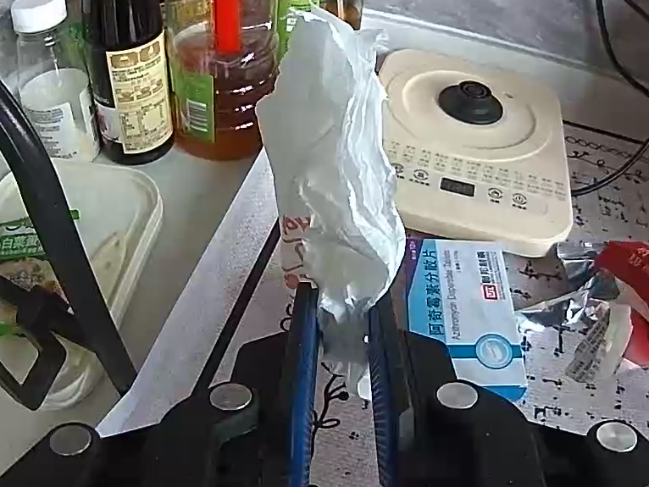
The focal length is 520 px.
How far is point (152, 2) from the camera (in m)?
0.323
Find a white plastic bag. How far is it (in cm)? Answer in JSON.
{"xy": [321, 111], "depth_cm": 11.8}
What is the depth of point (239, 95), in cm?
36.6
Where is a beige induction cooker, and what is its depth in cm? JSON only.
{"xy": [472, 138], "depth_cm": 39.9}
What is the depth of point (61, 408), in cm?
22.0
